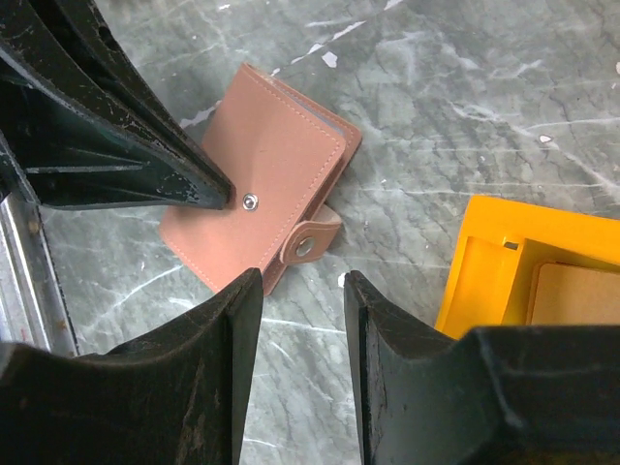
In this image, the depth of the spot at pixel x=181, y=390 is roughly 62 millimeters.
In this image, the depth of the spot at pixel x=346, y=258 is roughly 195 millimeters.
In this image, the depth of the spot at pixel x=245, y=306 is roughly 116 millimeters.
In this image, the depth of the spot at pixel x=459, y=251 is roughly 142 millimeters.
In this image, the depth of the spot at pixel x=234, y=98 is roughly 192 millimeters.
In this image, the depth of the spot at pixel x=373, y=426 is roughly 79 millimeters.
